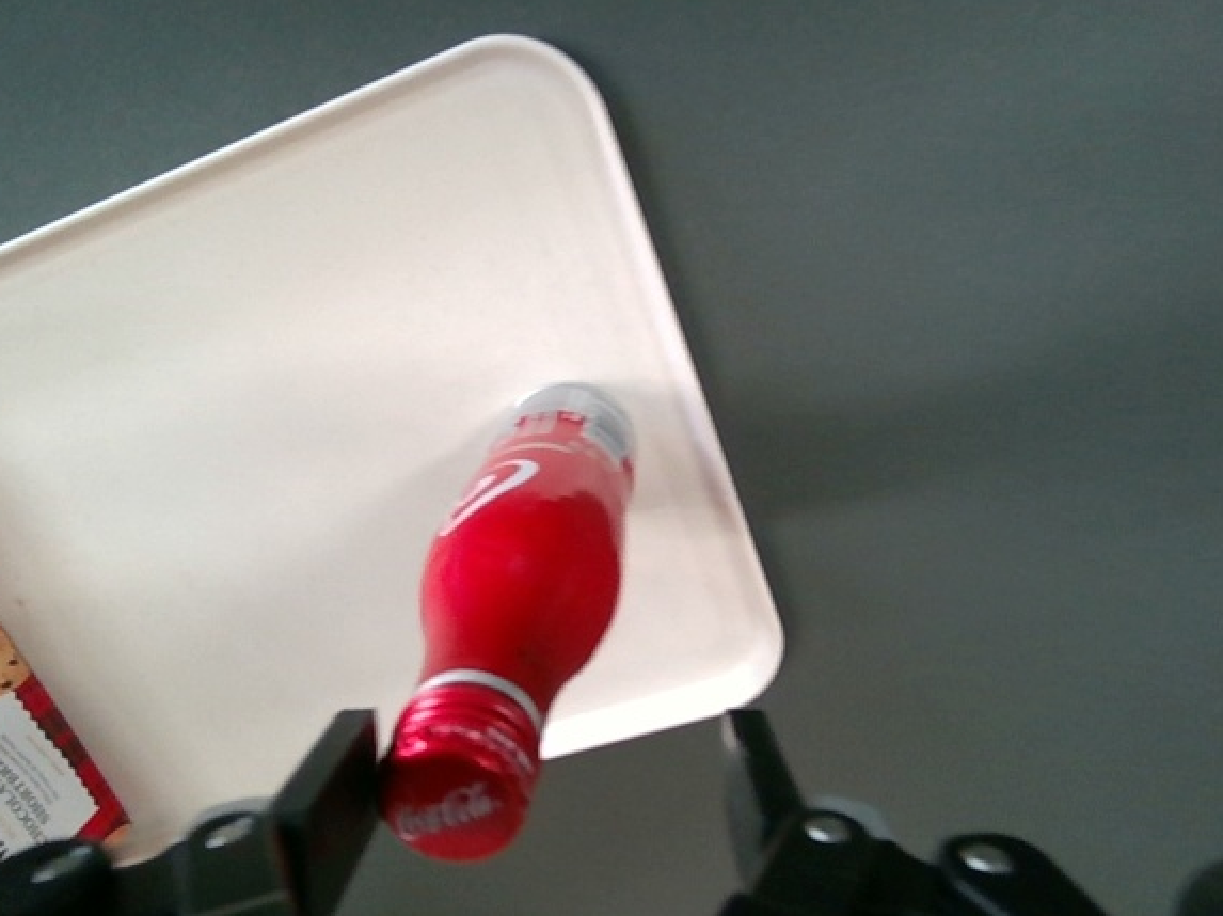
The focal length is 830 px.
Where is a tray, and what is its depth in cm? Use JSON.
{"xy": [220, 415], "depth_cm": 32.1}
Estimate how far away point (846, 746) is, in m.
0.35
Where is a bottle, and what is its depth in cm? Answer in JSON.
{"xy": [530, 590], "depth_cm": 17.6}
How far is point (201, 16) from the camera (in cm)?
27.7
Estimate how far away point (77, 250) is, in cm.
30.4
